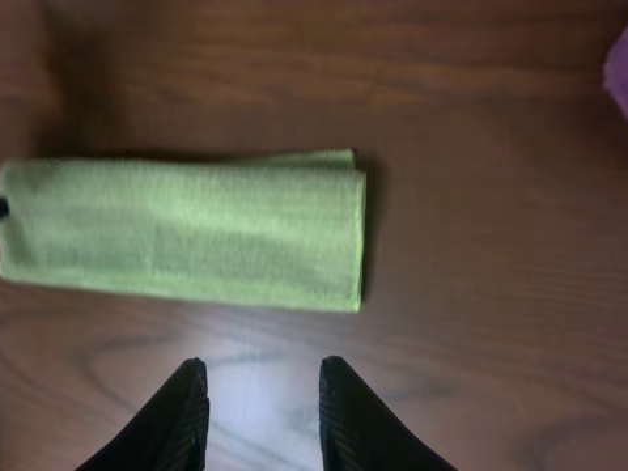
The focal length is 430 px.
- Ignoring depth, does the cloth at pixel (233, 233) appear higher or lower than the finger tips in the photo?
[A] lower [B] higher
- B
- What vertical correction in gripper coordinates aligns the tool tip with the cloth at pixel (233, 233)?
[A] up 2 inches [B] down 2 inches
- B
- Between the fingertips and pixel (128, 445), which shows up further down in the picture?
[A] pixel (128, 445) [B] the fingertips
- A
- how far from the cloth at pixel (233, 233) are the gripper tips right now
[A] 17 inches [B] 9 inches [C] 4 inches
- B
